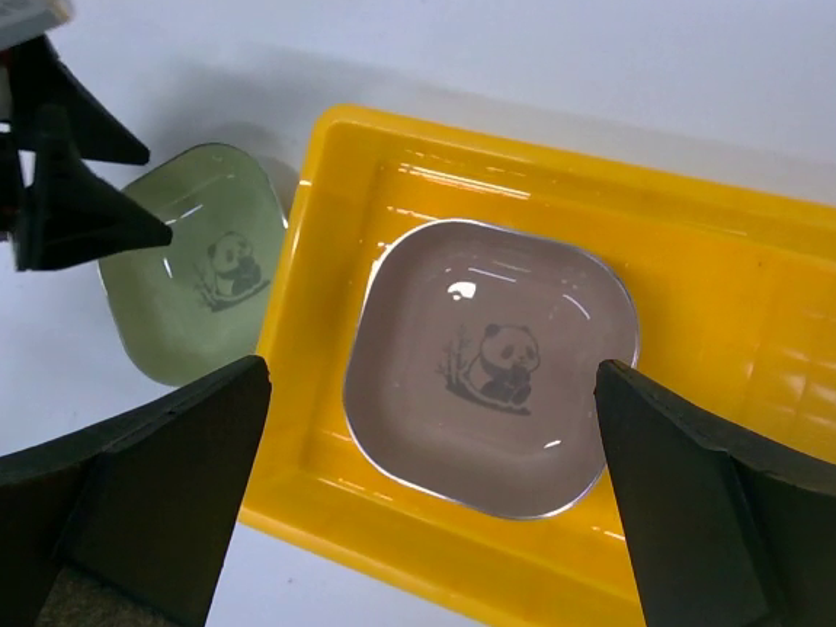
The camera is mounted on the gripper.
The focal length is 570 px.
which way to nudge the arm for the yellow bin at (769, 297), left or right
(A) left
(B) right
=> (B)
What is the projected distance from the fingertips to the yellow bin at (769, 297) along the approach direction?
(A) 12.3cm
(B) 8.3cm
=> (A)
